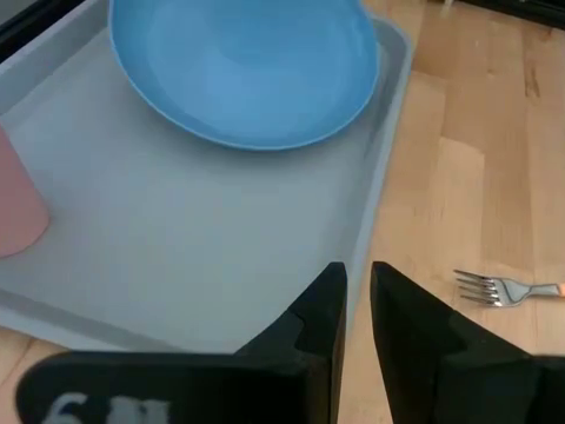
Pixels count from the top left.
Length of the straight line joining the point at (416, 17) and the point at (257, 90)? Give it in cm. Number only.
29.7
If you measured from the camera, how much farther would the point at (496, 80) be than the point at (31, 238)? Give it in cm. Number only.
16.2
Which is the more distant of the point at (148, 81) and the point at (416, 17)?
point at (416, 17)
What's the depth of the point at (257, 90) in this frame? Give it in cm. Number only.
39.8
Say the depth of the point at (79, 295). Give it in cm. Number only.
27.5
What's the depth to the point at (456, 157)? Give it in cm. Number only.
37.3
